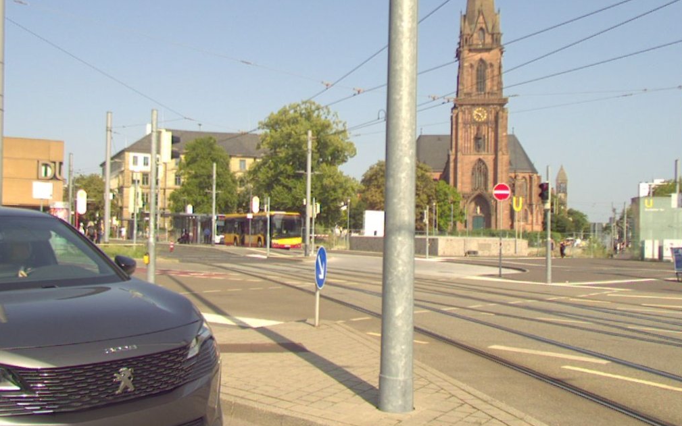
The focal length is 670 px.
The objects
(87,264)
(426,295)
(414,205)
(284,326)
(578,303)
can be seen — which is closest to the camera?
(87,264)

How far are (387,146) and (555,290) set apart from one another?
15.7 m

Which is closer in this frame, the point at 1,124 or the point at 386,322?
the point at 1,124

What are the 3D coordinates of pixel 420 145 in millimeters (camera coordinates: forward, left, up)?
(5050, -575, 484)

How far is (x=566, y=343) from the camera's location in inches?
369

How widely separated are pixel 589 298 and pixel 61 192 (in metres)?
40.9

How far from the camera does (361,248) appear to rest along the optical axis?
5851cm

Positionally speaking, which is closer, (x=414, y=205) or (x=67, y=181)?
(x=414, y=205)

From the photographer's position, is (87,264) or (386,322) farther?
(386,322)

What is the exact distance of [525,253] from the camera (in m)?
52.8

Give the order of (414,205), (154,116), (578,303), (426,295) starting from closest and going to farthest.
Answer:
(414,205) < (154,116) < (578,303) < (426,295)

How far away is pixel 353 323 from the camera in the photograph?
1112 centimetres

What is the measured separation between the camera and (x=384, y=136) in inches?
195

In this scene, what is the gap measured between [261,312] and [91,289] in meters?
8.74

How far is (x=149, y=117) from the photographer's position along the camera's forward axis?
1154 centimetres

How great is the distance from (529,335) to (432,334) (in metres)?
1.46

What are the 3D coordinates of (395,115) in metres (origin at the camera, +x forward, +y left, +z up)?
(4.95, -0.39, 0.69)

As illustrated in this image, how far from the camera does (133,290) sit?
413cm

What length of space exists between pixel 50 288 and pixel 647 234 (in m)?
47.9

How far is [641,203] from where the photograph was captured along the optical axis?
46.6 m

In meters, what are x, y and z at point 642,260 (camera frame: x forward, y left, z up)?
(46.26, -19.82, -3.06)

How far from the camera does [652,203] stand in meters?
46.4

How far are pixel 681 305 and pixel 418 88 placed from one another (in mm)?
13380
